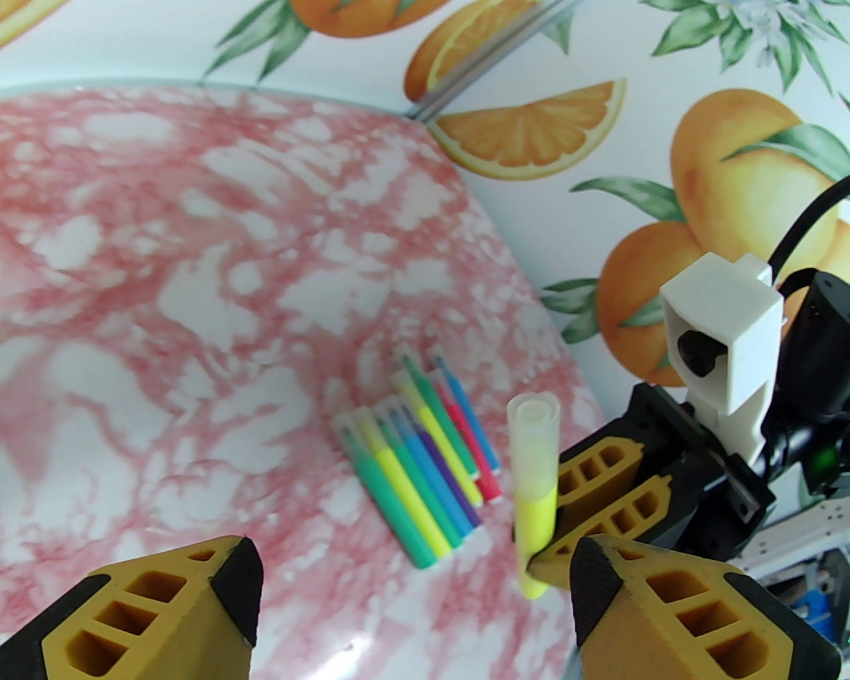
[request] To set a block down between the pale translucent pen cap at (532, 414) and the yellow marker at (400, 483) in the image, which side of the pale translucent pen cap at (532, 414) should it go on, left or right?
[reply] Left
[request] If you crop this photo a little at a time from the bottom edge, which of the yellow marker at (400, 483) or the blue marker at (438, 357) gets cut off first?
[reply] The yellow marker
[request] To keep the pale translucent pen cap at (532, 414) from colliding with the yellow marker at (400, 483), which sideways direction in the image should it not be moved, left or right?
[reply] Left
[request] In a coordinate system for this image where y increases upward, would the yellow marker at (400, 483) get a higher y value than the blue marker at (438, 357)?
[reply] No
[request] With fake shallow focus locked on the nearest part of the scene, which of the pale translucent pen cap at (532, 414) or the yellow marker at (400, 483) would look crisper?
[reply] The pale translucent pen cap
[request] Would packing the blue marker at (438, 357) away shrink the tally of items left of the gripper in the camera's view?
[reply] No
